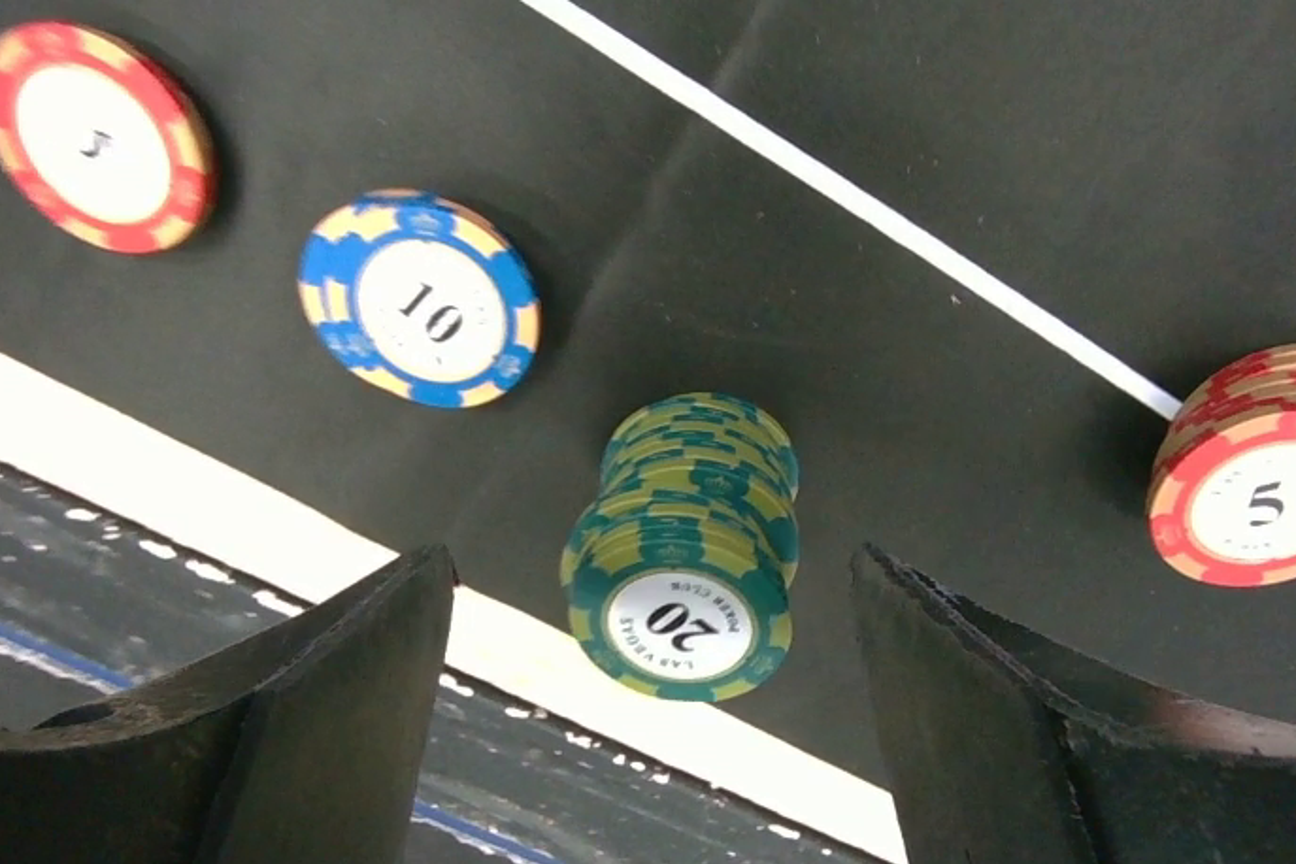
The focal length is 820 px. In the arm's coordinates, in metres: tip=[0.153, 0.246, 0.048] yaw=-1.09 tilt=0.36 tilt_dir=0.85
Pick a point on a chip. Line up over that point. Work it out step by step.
Chip: pixel (89, 114)
Going straight down, the gripper lands at: (646, 608)
Error right in the image ≈ -0.103 m
Error up in the image ≈ 0.081 m
Image right, in the arm's axes = (cos(yaw), sin(yaw)) = (cos(-1.09), sin(-1.09)) = (0.462, -0.887)
Image up, in the arm's axes = (-sin(yaw), cos(yaw)) = (0.887, 0.462)
Move = error right × image right + error up × image up = -0.103 × (0.462, -0.887) + 0.081 × (0.887, 0.462) = (0.024, 0.129) m
New position = tip + move = (0.153, 0.246) + (0.024, 0.129) = (0.177, 0.375) m
Length of the move = √(0.024² + 0.129²) = 0.131 m
Lined up to begin with (within 0.02 m)? 0.131 ≥ 0.02, so no
